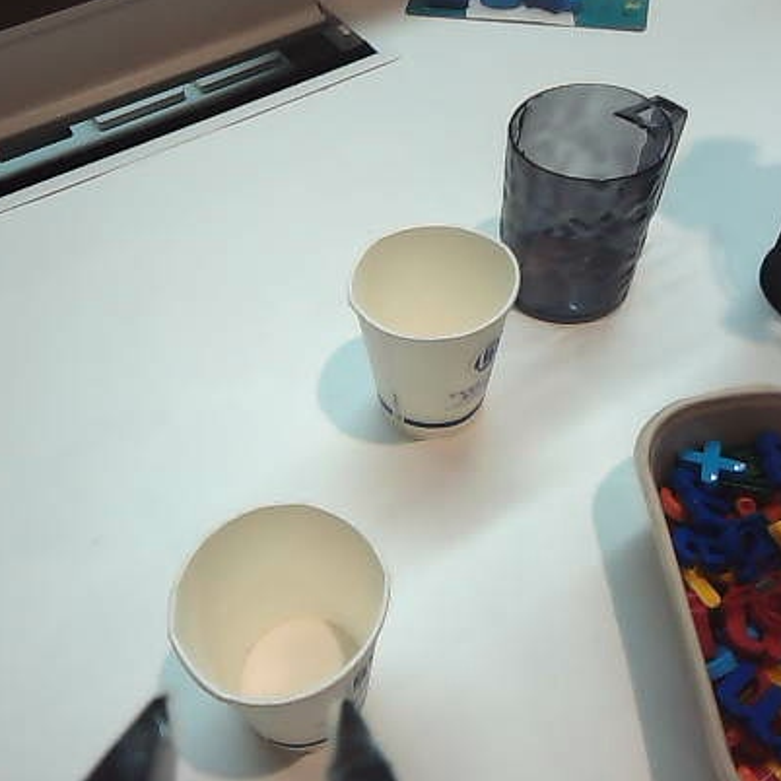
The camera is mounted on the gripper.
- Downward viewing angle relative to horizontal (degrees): 52
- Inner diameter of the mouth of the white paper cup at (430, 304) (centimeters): 7
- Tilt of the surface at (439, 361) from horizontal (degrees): 83
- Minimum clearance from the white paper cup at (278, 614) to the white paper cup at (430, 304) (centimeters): 9
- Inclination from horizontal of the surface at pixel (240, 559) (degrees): 83
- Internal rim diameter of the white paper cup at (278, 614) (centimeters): 7
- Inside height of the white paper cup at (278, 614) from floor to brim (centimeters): 8
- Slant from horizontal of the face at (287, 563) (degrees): 85
